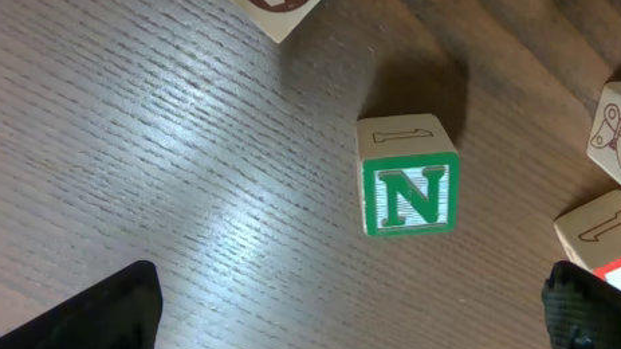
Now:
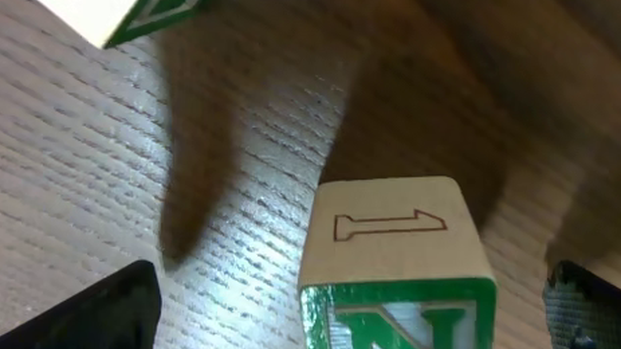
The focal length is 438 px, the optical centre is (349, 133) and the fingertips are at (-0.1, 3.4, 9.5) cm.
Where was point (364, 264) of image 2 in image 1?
[392, 151]
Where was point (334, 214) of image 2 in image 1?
[372, 132]
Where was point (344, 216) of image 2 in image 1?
[377, 133]
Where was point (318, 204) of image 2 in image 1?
[362, 129]
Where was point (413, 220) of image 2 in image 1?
[415, 133]
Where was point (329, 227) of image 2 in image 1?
[370, 137]
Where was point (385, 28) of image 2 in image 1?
[397, 30]
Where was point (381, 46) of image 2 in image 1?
[394, 39]
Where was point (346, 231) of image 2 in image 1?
[380, 138]
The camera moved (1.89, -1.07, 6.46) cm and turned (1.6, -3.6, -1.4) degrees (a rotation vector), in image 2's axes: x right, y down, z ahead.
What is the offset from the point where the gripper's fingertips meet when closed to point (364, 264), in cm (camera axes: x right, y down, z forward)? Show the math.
Same point in image 1: (392, 151)
Lens distortion: small
Corrected for the turn = (392, 151) rotated by (-1.6, 3.6, 1.4) degrees = (419, 165)
Disparity in y = 165 − 264 = -99 px
Pixels from centre = 165 − 133 = 32 px
Depth = (focal length × move down − pixels from centre × move ahead) / disparity = (438 × (-1.07) − 32 × 6.46) / (-99) = (-468.66 − 206.72) / (-99) = -675.38 / (-99) = 6.8 cm
Right of the camera = (x − centre x) × depth / focal length = (364 − 349) × 6.8 / 438 = 0.2 cm
Down from the camera = (y − centre y) × depth / focal length = (264 − 133) × 6.8 / 438 = 2.0 cm
From the fingertips = (right, down, depth) − fingertips = (0.2, 2.0, 6.8) − (-0.1, 3.4, 9.5) = (0.3, -1.4, -2.7) cm
Would the fingertips close on that exact spot? no
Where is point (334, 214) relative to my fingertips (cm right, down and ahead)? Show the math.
Same point in image 1: (372, 132)
Lens distortion: small
Corrected for the turn = (372, 132) rotated by (-1.6, 3.6, 1.4) degrees = (400, 145)
Disparity in y = 145 − 214 = -69 px
Pixels from centre = 145 − 133 = 12 px
Depth = (focal length × move down − pixels from centre × move ahead) / disparity = (438 × (-1.07) − 12 × 6.46) / (-69) = (-468.66 − 77.52) / (-69) = -546.18 / (-69) = 7.9 cm
Right of the camera = (x − centre x) × depth / focal length = (334 − 349) × 7.9 / 438 = -0.3 cm
Down from the camera = (y − centre y) × depth / focal length = (214 − 133) × 7.9 / 438 = 1.5 cm
From the fingertips = (right, down, depth) − fingertips = (-0.3, 1.5, 7.9) − (-0.1, 3.4, 9.5) = (-0.2, -1.9, -1.6) cm
Would the fingertips close on that exact spot? no
